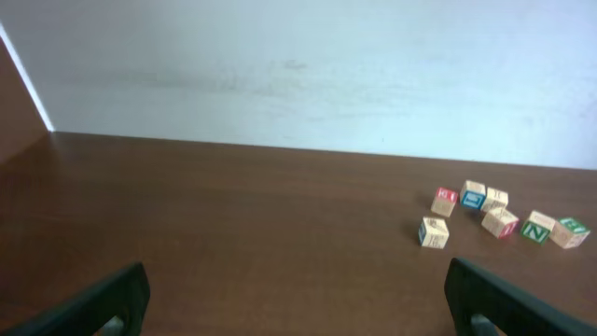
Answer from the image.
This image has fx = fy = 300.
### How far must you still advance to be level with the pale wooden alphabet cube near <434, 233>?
Around 26.2cm

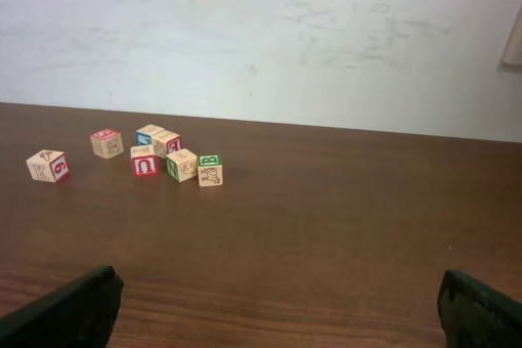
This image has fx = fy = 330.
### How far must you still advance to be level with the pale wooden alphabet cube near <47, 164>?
Around 29.4cm

